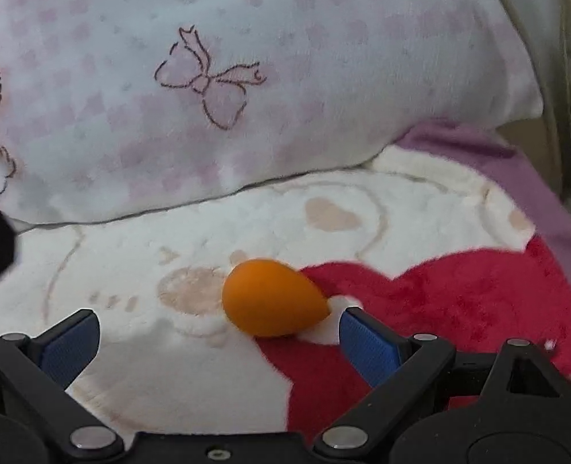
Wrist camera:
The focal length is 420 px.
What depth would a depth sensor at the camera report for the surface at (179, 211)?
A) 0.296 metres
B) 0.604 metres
A)
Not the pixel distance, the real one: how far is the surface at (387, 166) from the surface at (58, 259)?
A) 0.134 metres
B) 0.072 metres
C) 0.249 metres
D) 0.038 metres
C)
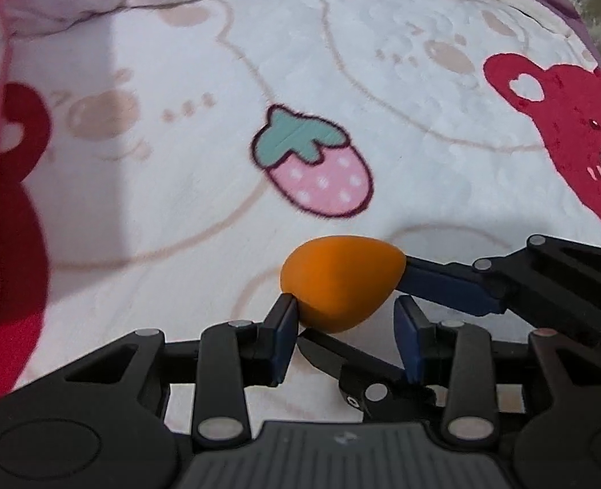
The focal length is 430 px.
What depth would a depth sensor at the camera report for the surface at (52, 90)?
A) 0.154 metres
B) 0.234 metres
B)
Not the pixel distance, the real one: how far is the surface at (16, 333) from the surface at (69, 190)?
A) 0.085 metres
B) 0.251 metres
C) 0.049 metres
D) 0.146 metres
A)
